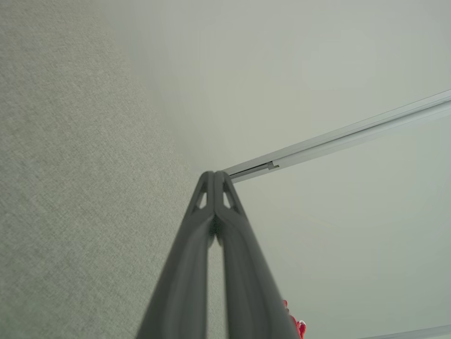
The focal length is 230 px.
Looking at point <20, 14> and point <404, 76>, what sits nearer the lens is point <20, 14>.
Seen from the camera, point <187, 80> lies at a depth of 65 centimeters.
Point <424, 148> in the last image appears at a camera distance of 67 centimeters.
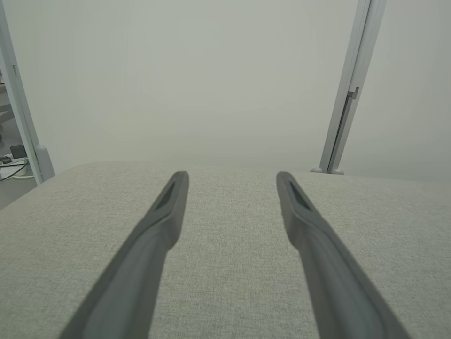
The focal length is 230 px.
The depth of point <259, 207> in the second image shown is 33 centimeters.
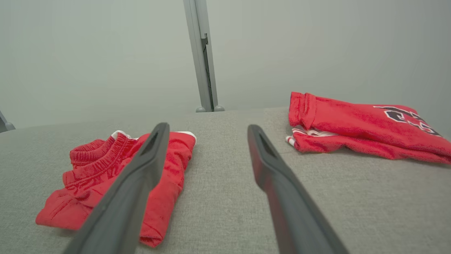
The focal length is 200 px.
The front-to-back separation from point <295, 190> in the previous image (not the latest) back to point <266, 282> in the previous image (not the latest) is 14 centimeters.
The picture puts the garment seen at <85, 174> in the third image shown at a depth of 22 centimeters.
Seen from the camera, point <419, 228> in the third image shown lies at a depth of 19 centimeters.
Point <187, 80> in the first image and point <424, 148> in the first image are 72 centimeters apart.
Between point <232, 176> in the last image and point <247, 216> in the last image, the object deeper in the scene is point <232, 176> in the last image.
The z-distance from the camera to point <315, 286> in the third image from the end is 98 centimeters.
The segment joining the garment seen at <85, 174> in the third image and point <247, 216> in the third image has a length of 19 centimeters.
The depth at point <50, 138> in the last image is 41 centimeters.
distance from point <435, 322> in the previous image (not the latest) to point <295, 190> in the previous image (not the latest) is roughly 23 centimeters
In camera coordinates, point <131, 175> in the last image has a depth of 7 centimeters.
